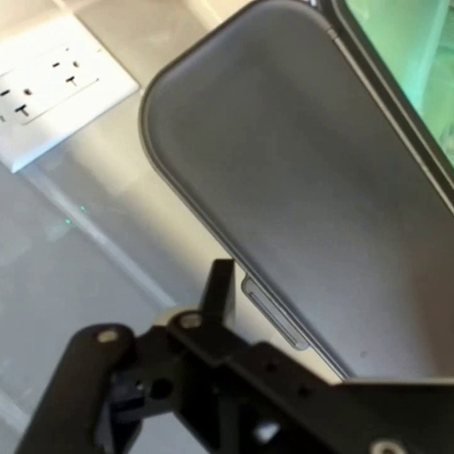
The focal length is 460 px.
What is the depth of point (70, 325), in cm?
27.6
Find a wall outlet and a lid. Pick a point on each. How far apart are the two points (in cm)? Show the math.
Wall outlet: at (32, 89), depth ≈ 29.7 cm
Lid: at (279, 149), depth ≈ 21.6 cm
Difference across the image ≈ 16.5 cm
Depth difference = 29.7 − 21.6 = 8.1 cm
Distance = √(difference across the image² + depth difference²) = √(16.5² + 8.1²) = 18.4 cm
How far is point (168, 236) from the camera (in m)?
0.33
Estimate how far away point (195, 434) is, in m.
0.11
